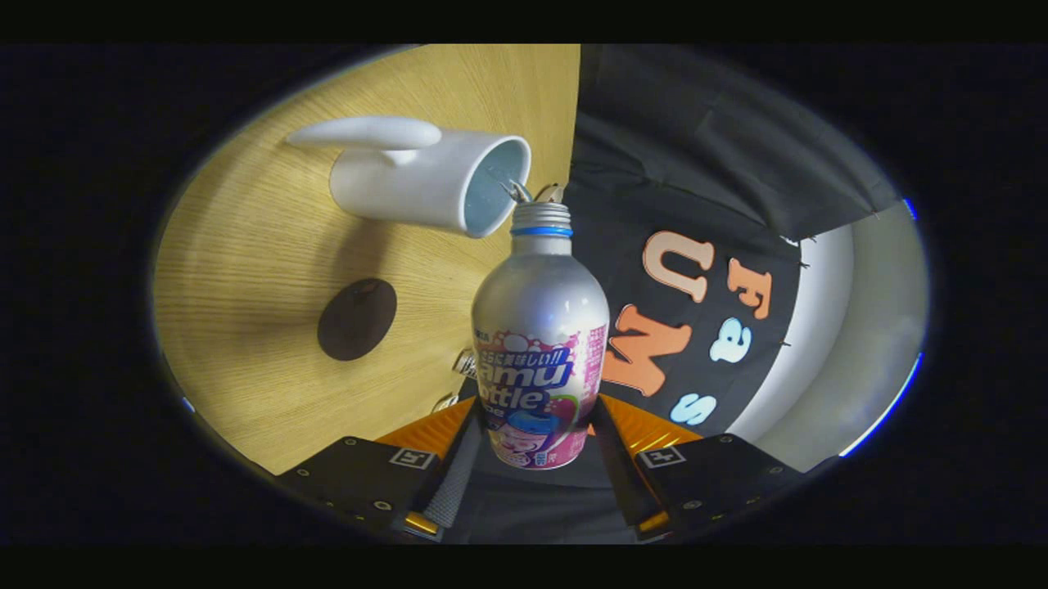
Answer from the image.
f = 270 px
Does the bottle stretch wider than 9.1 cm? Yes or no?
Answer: no
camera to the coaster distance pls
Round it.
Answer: Maybe 21 cm.
